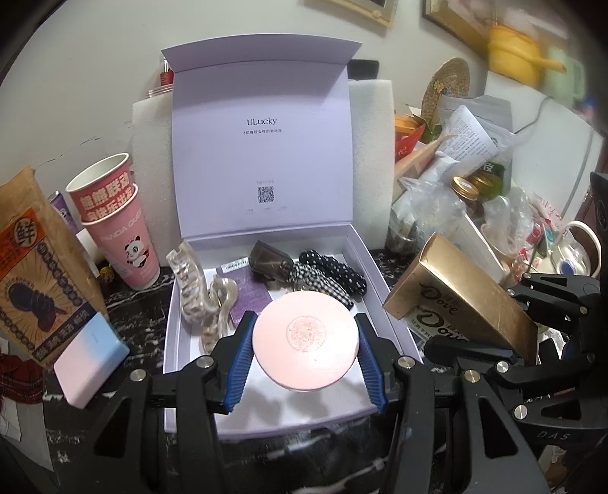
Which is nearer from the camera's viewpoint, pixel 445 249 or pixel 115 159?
pixel 445 249

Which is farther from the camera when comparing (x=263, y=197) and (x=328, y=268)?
(x=328, y=268)

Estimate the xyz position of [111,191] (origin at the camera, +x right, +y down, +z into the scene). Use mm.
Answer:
(-201, -69, 176)

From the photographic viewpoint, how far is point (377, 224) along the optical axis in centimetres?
32.4

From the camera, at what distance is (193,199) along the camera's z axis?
0.26 metres

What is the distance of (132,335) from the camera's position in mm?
227

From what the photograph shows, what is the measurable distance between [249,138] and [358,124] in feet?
0.46

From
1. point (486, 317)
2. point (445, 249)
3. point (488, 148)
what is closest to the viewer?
point (486, 317)

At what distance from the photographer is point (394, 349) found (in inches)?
3.46

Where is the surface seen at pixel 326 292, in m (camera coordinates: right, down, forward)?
(0.027, 0.040, 0.262)

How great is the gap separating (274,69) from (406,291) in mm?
287

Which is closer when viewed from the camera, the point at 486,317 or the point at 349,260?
the point at 486,317

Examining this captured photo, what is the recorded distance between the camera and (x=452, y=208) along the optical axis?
0.26 m

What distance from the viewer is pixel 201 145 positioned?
236mm

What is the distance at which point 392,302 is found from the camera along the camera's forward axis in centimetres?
12.1

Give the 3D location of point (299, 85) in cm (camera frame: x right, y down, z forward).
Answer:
(-0.5, -21.3, 23.3)

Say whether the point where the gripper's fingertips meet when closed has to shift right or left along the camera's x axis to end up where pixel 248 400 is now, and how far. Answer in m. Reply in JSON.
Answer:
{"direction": "left", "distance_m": 0.054}

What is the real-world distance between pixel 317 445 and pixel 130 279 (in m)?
0.30

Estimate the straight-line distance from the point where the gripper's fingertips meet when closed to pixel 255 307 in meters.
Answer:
0.14

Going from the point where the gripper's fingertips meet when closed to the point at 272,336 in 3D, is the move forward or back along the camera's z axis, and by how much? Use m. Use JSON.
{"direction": "back", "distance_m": 0.028}

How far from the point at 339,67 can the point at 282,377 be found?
339 mm

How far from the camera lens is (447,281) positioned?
0.10 m

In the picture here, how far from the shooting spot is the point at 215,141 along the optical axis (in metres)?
0.24

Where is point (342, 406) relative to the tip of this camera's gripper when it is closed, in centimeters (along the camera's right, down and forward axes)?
(4.0, 11.4, 6.6)

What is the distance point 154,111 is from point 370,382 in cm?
34.1

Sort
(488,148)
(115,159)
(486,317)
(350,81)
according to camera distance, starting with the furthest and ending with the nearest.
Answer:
(488,148)
(350,81)
(115,159)
(486,317)

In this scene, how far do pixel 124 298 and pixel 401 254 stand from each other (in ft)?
1.44
